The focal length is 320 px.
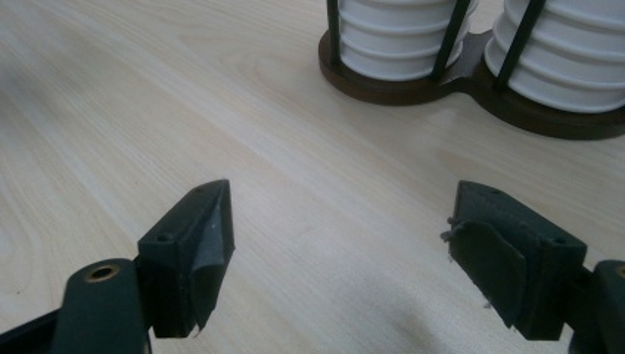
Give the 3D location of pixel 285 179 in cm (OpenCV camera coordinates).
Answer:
(-1.5, 0.1, 17.9)

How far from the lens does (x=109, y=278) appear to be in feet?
0.198

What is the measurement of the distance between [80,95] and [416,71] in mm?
250

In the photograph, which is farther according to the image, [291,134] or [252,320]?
[291,134]

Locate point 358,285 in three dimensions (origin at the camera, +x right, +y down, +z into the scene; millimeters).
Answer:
(21, 48, 140)

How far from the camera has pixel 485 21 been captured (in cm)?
25.9

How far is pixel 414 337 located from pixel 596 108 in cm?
15.4

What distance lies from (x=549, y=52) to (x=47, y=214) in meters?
0.281

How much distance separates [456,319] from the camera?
0.419 feet

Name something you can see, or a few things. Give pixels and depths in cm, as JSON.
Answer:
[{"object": "holder", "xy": [473, 83], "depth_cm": 20.0}]

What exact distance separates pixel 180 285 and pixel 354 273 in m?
0.092

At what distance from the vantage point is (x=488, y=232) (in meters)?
0.080

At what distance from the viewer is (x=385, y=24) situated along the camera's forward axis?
0.175 m

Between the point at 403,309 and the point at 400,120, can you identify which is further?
the point at 400,120

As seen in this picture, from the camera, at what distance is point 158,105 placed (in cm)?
23.0

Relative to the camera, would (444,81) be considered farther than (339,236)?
Yes

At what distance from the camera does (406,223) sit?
0.511ft

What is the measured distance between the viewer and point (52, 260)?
162mm
